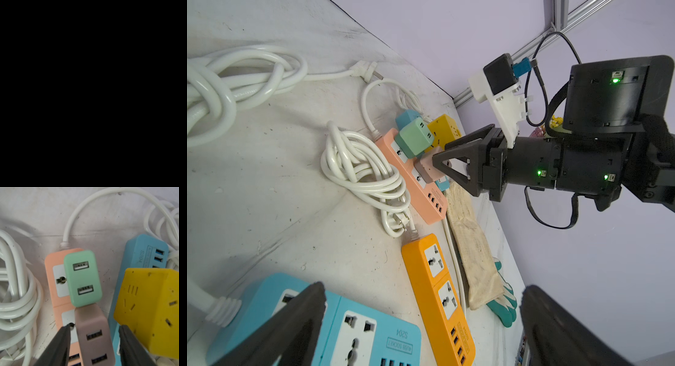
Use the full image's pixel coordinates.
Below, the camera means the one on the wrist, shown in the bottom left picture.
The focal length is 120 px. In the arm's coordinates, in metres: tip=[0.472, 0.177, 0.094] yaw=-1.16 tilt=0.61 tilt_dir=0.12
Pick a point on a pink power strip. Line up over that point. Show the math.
Pink power strip: pixel (48, 278)
Spot straight below the gripper: (94, 332)
Gap right in the image ≈ -0.044 m
Gap up in the image ≈ 0.040 m
Image right, in the arm's axes = (cos(yaw), sin(yaw)) = (cos(-1.16), sin(-1.16)) = (0.399, -0.917)
Image up, in the arm's axes = (-sin(yaw), cos(yaw)) = (0.917, 0.399)
Move = gap right · image right + gap up · image up = -0.044 · (0.399, -0.917) + 0.040 · (0.917, 0.399) = (0.019, 0.056) m
Goal = tip + move = (0.472, 0.177) + (0.019, 0.056) = (0.491, 0.233) m
Length of the move = √(0.019² + 0.056²) = 0.059 m
Already lined up (within 0.02 m)? 0.059 ≥ 0.02, so no
